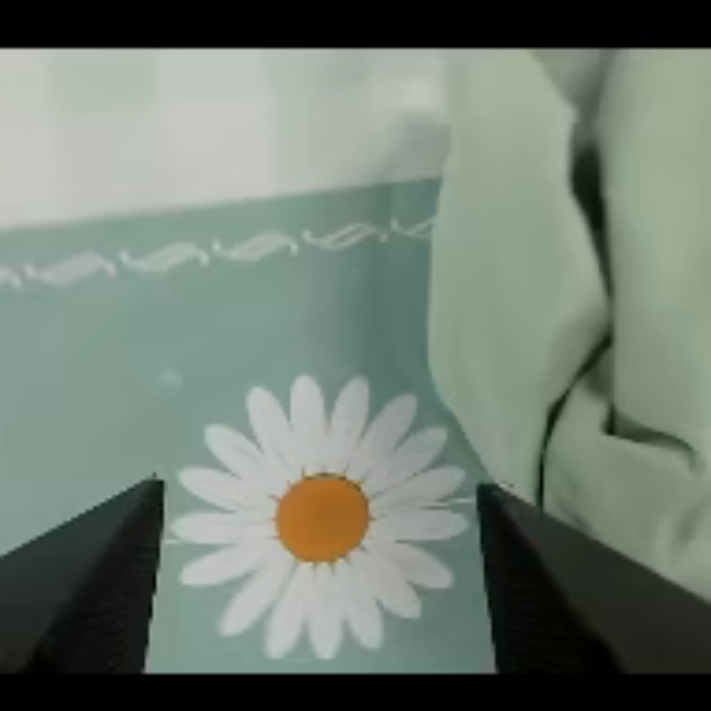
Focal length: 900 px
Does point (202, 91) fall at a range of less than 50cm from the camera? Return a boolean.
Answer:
true
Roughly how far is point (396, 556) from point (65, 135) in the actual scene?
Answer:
Close to 21.0cm.
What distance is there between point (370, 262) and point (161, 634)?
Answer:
I'd say 17.2cm.
